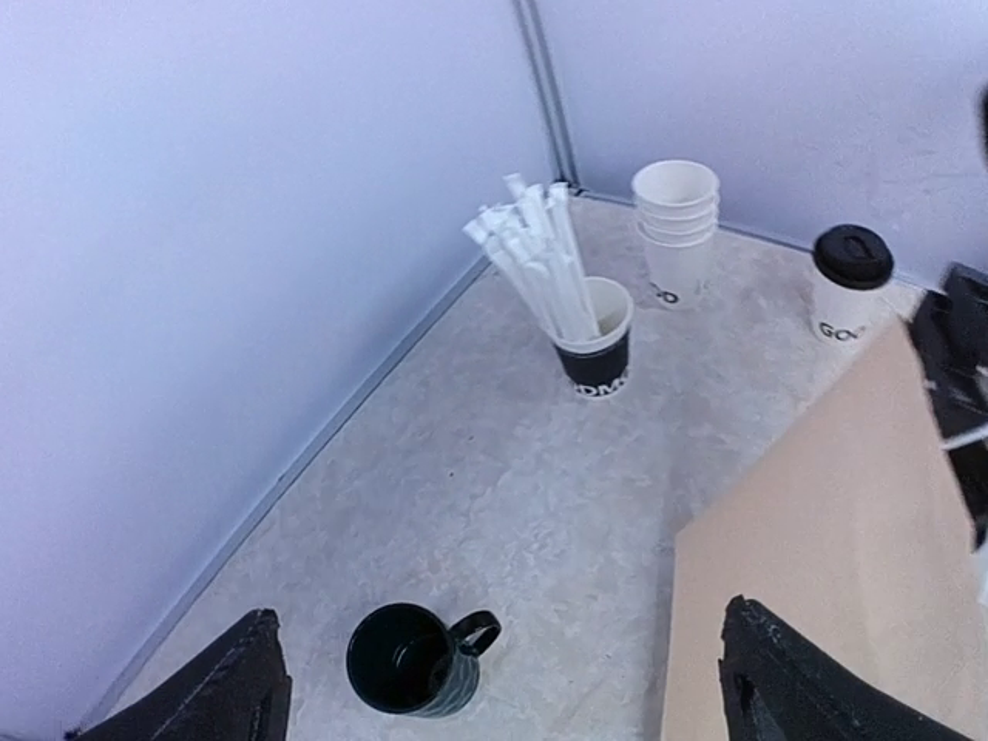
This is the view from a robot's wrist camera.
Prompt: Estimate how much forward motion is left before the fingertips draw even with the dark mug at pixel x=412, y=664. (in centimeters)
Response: 21.3 cm from the fingertips.

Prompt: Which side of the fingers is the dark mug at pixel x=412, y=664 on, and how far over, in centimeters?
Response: 7.3 cm to the left, roughly.

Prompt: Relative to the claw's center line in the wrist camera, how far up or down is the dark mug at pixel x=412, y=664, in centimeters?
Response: 33.6 cm down in the wrist view.

